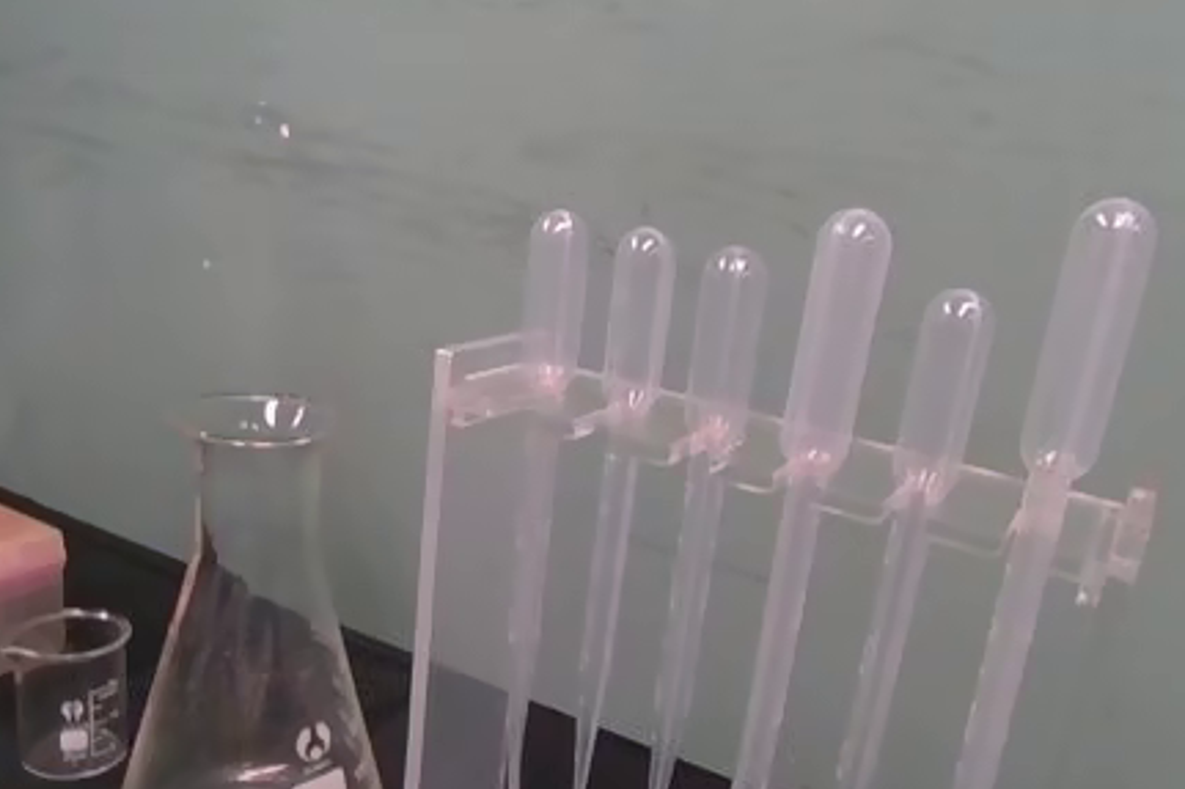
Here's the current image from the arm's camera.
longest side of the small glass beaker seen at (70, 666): 2.3 inches.
